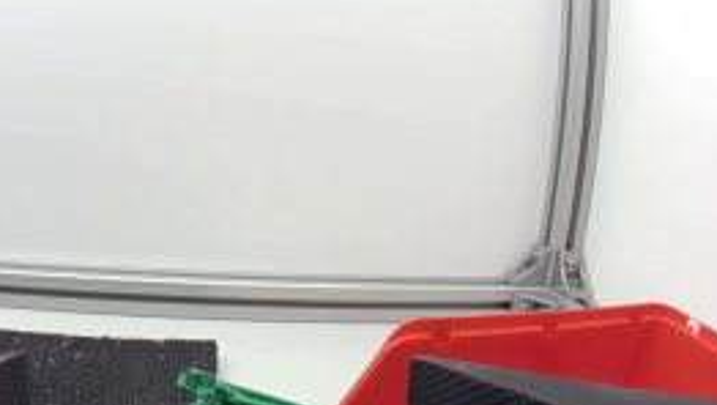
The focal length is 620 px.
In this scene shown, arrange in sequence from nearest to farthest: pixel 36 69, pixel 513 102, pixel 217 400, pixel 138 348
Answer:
pixel 217 400 → pixel 138 348 → pixel 36 69 → pixel 513 102

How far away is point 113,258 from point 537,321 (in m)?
0.44

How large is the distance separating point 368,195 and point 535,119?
0.672 ft

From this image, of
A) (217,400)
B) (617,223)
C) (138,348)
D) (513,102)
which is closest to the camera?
(217,400)

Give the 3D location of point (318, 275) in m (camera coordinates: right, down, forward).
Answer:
(-0.041, 0.075, 0.646)

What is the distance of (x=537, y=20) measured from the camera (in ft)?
2.10

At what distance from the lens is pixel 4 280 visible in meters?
0.54

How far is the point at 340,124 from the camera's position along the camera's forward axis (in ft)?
2.04

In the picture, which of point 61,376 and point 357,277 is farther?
point 357,277

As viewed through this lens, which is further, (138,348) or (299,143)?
(299,143)

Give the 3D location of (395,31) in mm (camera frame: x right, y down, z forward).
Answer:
(41, -171, 612)

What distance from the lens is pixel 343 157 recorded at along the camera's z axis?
2.064 ft

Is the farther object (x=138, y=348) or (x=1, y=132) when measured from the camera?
(x=1, y=132)

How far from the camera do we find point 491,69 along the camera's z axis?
0.64 m

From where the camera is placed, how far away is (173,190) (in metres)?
0.60

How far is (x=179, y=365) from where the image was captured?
45.6cm

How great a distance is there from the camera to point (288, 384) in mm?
476

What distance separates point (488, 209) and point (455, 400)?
1.956ft

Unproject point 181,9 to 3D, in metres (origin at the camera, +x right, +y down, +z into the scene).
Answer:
(-0.165, -0.189, 0.565)

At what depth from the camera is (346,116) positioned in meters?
0.62

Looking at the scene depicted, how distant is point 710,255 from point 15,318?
62.0 centimetres

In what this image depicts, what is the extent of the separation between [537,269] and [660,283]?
0.16m

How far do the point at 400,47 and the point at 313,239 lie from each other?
0.21 meters
